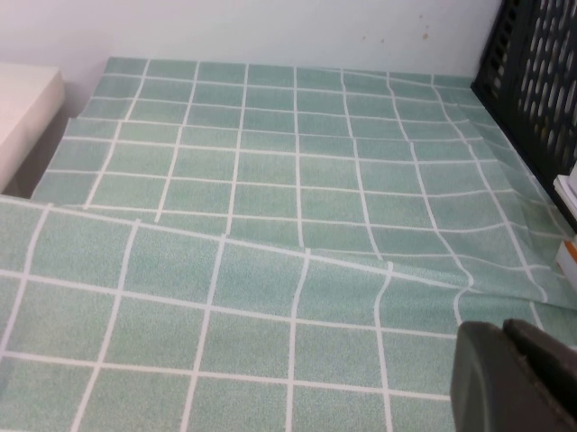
**Question:** Is the spot at (552, 183) nearer to the camera than the spot at (534, 335), or the other way round?
**Answer:** I'd say the spot at (534, 335).

**Question:** What's the camera depth reading for the spot at (13, 415)? (Unit: mm)
**Answer:** It's roughly 248 mm from the lens.

**Question:** Need depth of the spot at (3, 69) from the camera. (Unit: mm)
**Answer:** Estimated at 544 mm.

**Question:** The spot at (78, 222): more than 200 mm from the lens or not?
**Answer:** Yes

**Question:** Range to the spot at (119, 335)? (Unit: mm)
**Answer:** Around 281 mm.

**Question:** If I'm looking through this camera, how far away is the spot at (434, 393)? (Unit: mm)
**Answer:** 280 mm or so.

